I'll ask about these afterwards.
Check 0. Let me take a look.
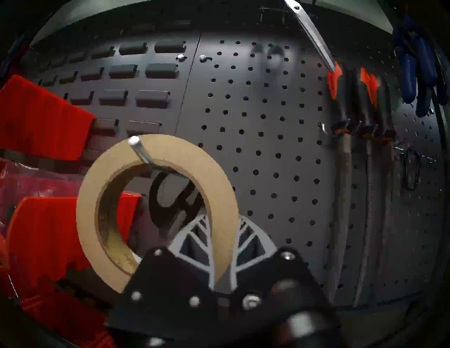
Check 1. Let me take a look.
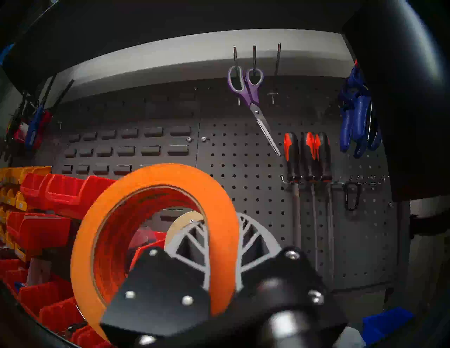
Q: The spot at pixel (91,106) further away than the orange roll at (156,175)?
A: yes
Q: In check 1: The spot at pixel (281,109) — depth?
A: about 0.398 m
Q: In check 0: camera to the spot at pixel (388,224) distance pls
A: about 0.163 m
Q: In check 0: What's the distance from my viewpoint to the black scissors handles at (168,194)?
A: about 0.219 m
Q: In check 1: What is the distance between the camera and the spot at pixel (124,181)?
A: about 0.128 m
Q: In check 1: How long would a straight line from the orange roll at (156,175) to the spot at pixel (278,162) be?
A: about 0.298 m
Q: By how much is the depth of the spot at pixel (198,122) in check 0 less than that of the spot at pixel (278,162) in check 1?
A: 0.139 m
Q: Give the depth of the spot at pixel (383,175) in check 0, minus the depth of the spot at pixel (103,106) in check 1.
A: -0.294 m
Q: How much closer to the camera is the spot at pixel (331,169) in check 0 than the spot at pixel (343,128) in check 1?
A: 0.111 m
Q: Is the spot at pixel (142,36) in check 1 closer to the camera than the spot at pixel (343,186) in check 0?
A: no
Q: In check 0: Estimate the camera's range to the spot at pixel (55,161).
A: about 0.244 m
